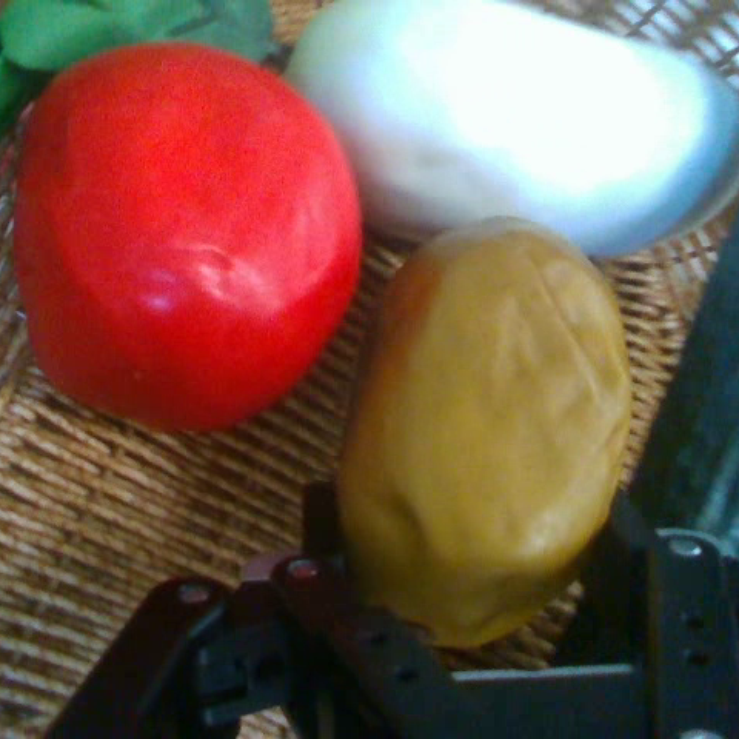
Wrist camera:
**Question:** longest dimension the yellow-brown potato-shaped vegetable @ <484, 430>
**Answer:** Approximately 7.2 cm.

**Question:** What is the depth value of the yellow-brown potato-shaped vegetable @ <484, 430>?
**Answer:** Approximately 14.6 cm.

**Question:** is the yellow-brown potato-shaped vegetable @ <484, 430> thinner than 8.8 cm across
Write 1 for yes and 0 for no.
**Answer:** 1

